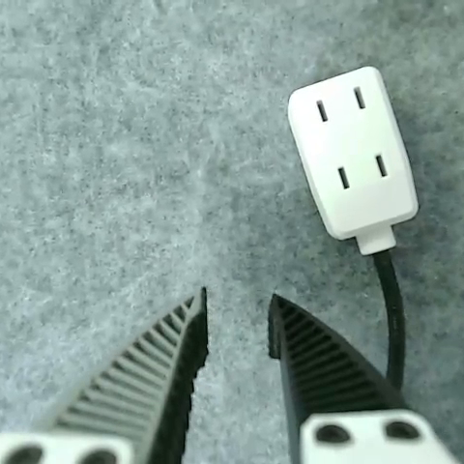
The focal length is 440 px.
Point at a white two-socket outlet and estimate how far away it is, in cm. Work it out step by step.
Location: (341, 116)
Opposite edges: (329, 79), (383, 249)
Size in pixels = sqrt((383 - 329)**2 + (249 - 79)**2) = 178 px
Actual size ~ 5.1 cm
Distance = focal length * actual size / size in pixels = 440 * 5.1 / 178 = 12.6 cm
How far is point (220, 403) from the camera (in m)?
0.143
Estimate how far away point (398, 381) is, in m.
0.134
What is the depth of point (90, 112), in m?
0.145
